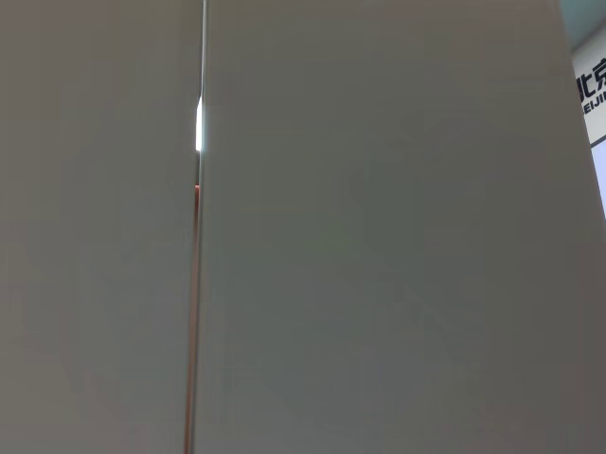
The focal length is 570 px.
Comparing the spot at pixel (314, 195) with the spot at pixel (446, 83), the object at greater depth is the spot at pixel (446, 83).
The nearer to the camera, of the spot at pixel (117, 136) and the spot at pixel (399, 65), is the spot at pixel (117, 136).
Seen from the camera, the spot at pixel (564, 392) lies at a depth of 52.7 cm.
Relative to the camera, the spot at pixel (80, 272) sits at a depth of 42.9 cm.
